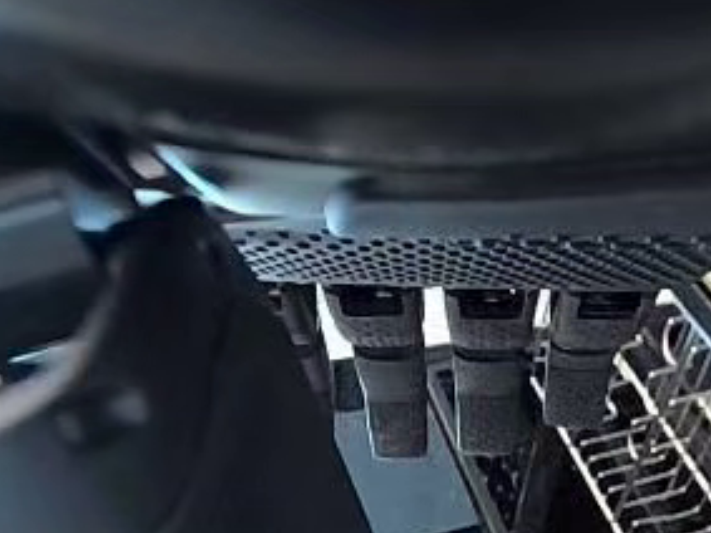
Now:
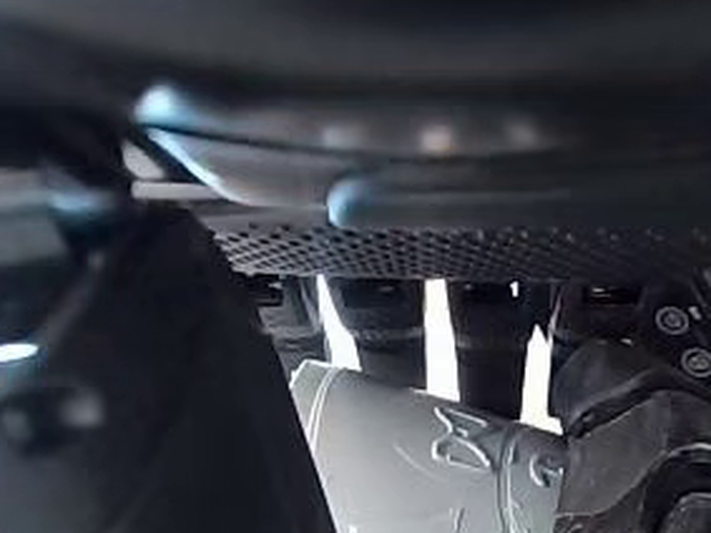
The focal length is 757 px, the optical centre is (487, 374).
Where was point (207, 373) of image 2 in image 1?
on the gripper
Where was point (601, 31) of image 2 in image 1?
on the gripper
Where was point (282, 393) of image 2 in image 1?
on the gripper
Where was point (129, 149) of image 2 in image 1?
on the gripper
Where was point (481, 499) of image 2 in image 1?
out of view
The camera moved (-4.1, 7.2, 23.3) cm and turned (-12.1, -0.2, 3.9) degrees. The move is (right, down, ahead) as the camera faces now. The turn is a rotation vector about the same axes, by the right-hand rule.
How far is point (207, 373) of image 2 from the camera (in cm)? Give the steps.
Match in image 1: it moves with the camera, so can't triangulate
Estimated depth ≈ 5.4 cm
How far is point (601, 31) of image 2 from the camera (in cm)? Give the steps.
Match in image 1: it moves with the camera, so can't triangulate
Estimated depth ≈ 4.8 cm
